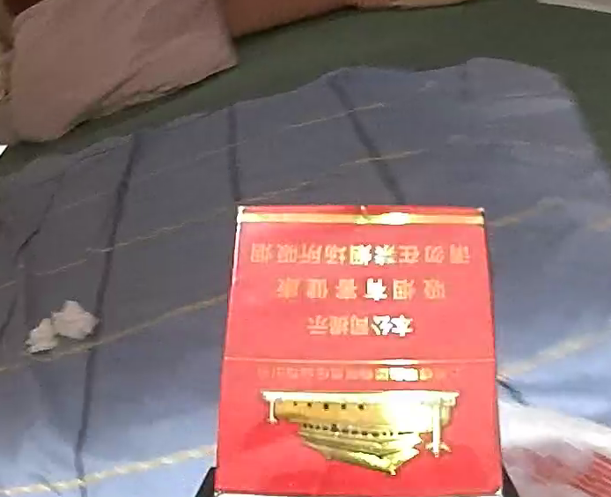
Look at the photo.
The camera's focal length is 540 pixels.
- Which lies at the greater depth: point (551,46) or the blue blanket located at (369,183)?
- Point (551,46).
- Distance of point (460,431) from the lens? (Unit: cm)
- 9.4cm from the camera.
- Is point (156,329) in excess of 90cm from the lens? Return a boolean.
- false
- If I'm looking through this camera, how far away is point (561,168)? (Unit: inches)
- The camera is 19.9in from point (561,168).
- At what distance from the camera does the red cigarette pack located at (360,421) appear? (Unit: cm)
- Estimated at 9.7cm.
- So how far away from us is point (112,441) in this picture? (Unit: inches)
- 15.5in.
